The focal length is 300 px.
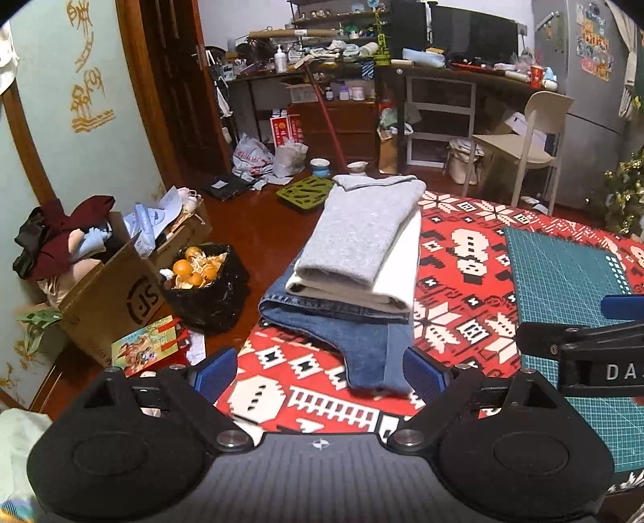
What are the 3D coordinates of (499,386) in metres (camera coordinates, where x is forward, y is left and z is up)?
(0.082, -0.059, -0.035)

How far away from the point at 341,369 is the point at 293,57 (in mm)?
1912

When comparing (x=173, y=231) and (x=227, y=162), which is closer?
(x=173, y=231)

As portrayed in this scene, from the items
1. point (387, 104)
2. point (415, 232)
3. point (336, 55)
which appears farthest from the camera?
point (387, 104)

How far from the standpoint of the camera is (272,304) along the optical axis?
375 mm

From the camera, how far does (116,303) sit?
0.876 m

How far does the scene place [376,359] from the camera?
0.302 metres

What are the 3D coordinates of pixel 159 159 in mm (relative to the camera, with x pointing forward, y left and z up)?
(1420, 918, 686)

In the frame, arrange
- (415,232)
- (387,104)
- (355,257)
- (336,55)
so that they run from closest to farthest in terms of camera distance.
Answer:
(355,257) < (415,232) < (336,55) < (387,104)

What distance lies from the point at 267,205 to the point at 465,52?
164.4 centimetres

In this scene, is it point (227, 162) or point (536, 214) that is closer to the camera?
point (536, 214)

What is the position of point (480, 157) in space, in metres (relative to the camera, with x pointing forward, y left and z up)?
(1.539, -0.974, 0.754)

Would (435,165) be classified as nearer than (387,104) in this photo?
No

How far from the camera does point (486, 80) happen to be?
47.04 inches

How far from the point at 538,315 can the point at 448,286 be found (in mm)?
146

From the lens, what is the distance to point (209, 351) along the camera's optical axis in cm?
95.0

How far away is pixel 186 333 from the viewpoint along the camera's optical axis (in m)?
0.947

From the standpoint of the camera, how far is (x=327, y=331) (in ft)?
1.108

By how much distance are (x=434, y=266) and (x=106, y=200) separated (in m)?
1.126

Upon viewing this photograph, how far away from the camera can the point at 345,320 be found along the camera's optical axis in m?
0.356

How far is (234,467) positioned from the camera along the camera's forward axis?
49 mm

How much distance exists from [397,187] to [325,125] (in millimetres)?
1511

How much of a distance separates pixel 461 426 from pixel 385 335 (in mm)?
275
